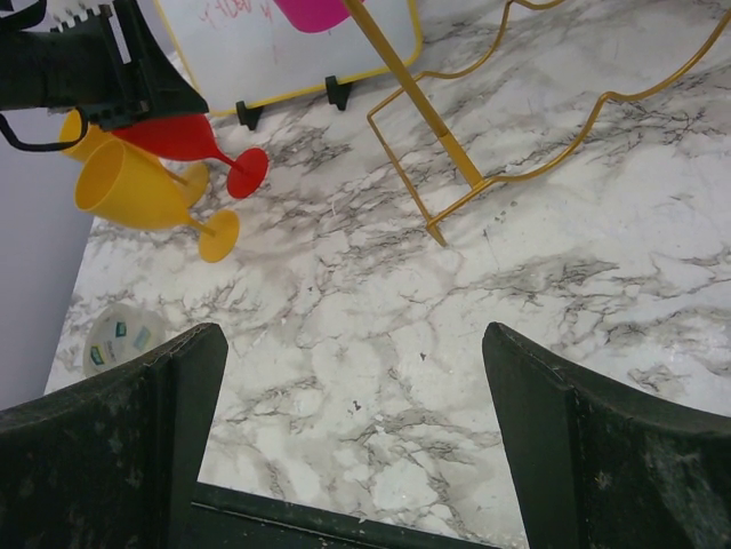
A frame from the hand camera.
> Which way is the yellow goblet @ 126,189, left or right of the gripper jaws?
left
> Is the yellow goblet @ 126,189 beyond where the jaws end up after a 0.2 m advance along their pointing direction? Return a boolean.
true
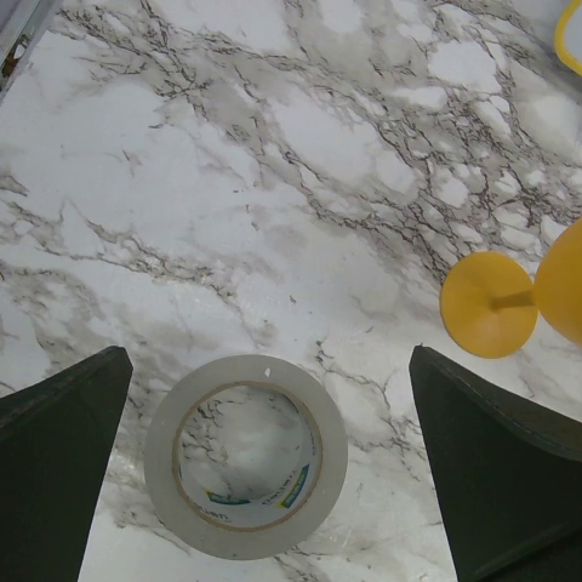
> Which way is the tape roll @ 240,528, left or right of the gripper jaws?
left
